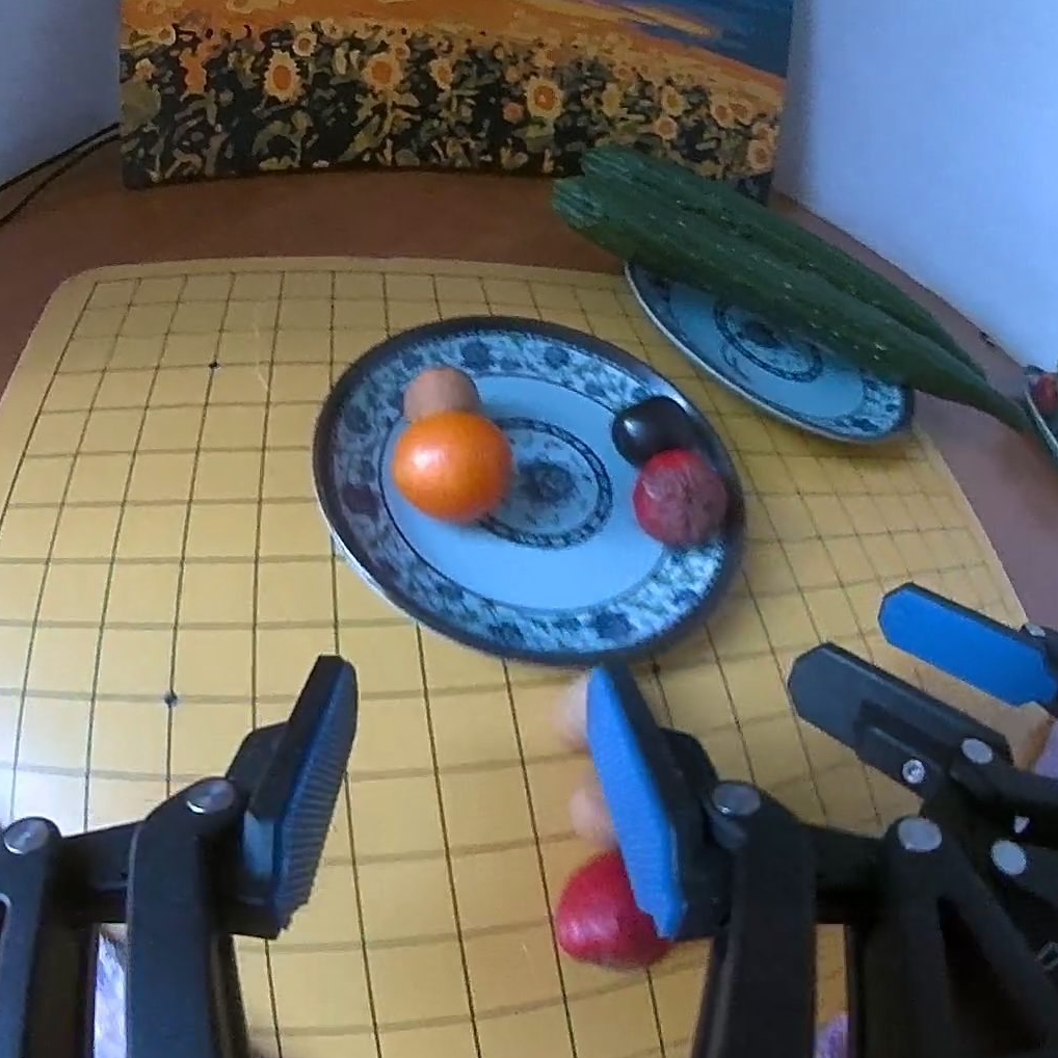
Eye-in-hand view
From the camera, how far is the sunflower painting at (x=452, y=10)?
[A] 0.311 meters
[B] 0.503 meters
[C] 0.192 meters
A
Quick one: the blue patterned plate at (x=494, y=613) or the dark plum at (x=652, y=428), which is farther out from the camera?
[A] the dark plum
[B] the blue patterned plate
A
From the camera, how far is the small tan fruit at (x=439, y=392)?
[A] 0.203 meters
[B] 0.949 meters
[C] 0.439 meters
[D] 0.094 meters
A
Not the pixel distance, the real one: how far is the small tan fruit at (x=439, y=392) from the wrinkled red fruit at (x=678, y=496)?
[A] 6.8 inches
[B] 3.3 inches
B
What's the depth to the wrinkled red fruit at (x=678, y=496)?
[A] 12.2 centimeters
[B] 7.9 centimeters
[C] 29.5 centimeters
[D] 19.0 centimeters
D
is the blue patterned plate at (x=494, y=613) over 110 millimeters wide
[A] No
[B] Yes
B
